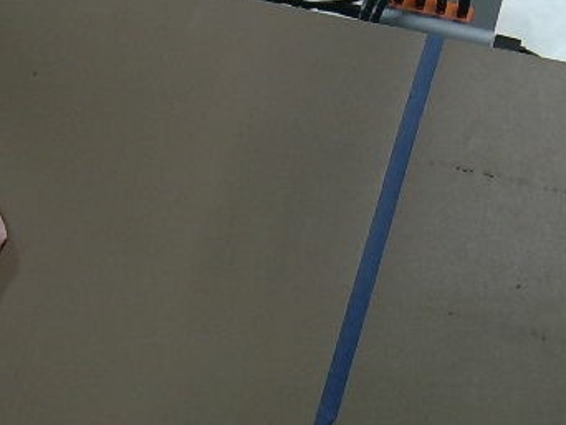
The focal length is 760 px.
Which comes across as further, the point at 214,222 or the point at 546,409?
the point at 214,222

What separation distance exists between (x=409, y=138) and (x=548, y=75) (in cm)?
8.7

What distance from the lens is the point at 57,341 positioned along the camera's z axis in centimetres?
39.4

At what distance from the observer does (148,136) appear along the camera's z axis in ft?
1.421

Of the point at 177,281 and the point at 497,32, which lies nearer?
the point at 177,281

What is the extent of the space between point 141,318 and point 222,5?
190 mm

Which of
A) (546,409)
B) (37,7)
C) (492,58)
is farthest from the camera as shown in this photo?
(37,7)

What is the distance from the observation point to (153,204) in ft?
1.368

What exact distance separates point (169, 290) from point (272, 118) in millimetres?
111

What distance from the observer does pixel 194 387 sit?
1.234 feet

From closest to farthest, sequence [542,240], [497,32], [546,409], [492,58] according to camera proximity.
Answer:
[546,409], [542,240], [492,58], [497,32]

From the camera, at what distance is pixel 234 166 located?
1.379 ft

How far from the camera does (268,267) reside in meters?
0.396

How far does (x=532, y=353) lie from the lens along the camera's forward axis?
0.364 metres

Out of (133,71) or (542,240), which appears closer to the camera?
(542,240)

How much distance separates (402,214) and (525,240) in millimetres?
65

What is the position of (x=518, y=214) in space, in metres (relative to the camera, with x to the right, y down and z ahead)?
(0.123, 0.001, 0.392)

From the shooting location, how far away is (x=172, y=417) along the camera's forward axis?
0.372 m

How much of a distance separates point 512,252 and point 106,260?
210mm

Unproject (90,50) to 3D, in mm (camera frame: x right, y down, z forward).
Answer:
(-110, -93, 458)

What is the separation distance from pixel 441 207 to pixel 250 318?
0.376ft

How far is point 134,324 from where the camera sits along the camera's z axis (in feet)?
1.286

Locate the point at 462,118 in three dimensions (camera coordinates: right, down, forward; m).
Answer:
(0.098, -0.052, 0.417)
